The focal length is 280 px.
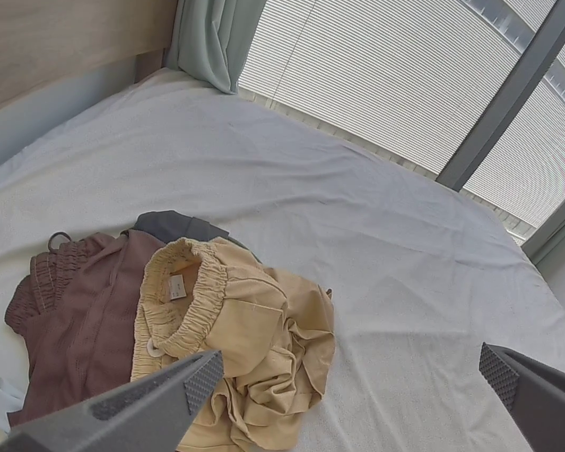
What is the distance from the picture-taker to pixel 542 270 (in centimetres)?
147.5

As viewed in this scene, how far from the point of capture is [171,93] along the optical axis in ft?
2.871

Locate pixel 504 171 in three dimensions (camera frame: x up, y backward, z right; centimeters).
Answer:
(32.8, -128.5, 132.0)

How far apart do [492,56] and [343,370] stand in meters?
1.593

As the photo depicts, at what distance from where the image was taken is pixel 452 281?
0.670 m

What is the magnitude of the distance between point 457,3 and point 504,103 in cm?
58.4

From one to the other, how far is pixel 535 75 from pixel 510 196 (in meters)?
0.803

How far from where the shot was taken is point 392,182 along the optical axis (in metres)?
1.066

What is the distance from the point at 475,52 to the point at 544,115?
588 millimetres

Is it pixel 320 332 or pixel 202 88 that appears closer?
pixel 320 332

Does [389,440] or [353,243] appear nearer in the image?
[389,440]

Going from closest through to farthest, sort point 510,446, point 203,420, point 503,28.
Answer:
point 203,420
point 510,446
point 503,28

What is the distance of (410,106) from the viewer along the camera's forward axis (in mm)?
1223

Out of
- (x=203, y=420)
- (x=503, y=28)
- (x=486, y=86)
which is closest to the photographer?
(x=203, y=420)

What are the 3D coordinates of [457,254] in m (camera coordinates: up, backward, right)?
(-0.101, -0.797, 0.578)

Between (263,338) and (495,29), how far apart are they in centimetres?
164.9

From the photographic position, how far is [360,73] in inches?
44.49

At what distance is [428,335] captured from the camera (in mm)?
495

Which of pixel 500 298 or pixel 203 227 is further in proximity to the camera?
pixel 500 298

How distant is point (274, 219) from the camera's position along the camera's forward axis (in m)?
0.606

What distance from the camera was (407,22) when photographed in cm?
95.8

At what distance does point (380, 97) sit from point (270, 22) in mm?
621

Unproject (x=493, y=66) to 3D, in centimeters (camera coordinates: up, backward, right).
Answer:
(85.9, -103.0, 106.9)
